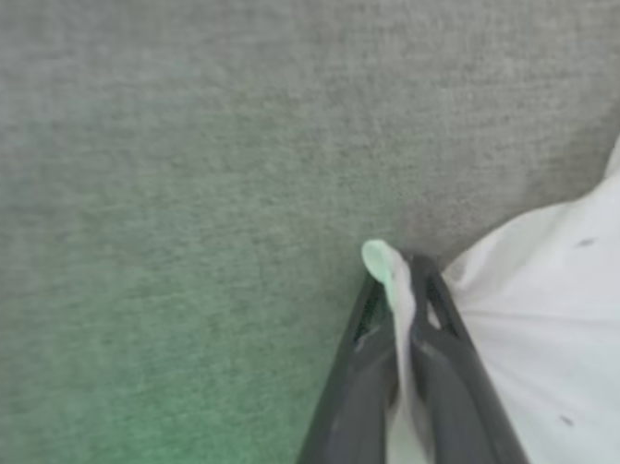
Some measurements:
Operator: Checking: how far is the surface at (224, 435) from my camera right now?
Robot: 107 millimeters
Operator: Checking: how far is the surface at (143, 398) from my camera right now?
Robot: 107 millimeters
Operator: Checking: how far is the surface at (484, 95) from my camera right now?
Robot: 98 millimeters
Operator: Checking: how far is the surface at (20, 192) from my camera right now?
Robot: 104 millimeters
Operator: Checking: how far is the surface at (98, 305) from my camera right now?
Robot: 105 millimeters
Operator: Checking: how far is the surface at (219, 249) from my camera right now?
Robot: 103 millimeters
